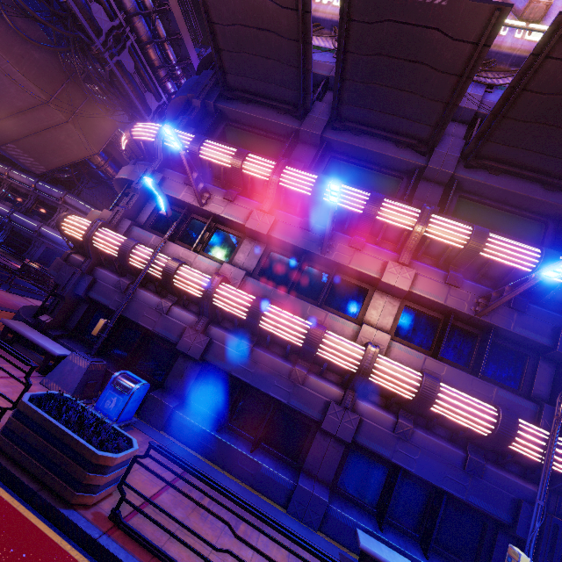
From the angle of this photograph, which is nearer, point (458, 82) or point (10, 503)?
point (10, 503)

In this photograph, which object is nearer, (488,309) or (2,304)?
(488,309)

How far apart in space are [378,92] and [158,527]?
12760mm

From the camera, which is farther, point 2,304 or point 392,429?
point 2,304

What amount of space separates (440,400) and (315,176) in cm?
762

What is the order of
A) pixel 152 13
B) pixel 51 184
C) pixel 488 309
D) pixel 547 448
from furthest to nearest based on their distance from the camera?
pixel 51 184 → pixel 152 13 → pixel 488 309 → pixel 547 448

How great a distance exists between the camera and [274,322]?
8133 mm

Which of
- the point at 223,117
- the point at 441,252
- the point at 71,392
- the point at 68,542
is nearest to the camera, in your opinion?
the point at 68,542

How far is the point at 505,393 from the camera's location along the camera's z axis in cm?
771

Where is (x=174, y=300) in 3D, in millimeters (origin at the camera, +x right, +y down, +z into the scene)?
(-3669, 680, 9664)

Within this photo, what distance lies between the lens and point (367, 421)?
7859 mm

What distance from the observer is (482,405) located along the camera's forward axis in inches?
276

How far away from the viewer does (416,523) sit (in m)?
7.62

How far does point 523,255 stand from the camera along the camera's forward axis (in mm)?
7969

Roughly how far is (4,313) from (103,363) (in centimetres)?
728

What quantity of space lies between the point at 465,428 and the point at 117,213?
13.1m

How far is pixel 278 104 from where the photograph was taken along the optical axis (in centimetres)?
1141

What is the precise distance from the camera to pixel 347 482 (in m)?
8.07

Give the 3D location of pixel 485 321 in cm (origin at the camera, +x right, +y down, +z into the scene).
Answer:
(608, 122, 837)

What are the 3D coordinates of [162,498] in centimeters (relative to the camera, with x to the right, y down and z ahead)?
(-236, 434, 561)

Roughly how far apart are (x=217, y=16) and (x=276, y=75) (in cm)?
259

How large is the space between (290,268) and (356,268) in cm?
239

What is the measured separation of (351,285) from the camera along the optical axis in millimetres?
9812
